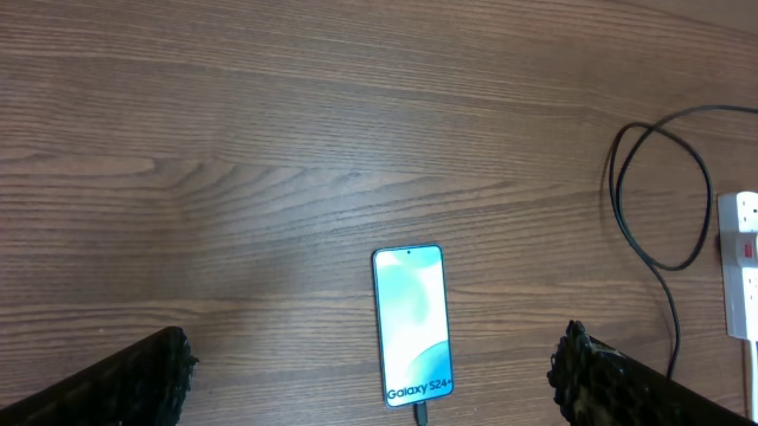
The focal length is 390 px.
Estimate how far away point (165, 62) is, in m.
0.344
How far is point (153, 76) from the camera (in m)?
0.340
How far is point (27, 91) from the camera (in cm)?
31.1
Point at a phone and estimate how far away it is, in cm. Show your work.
Position in the image: (409, 270)
Endpoints: (407, 247), (419, 400)
Span in pixels = sqrt((419 - 407)**2 + (400 - 247)**2) = 153 px
True span ~ 15.6 cm
Depth = focal length * true span / span in pixels = 390 * 15.6 / 153 = 39.8 cm
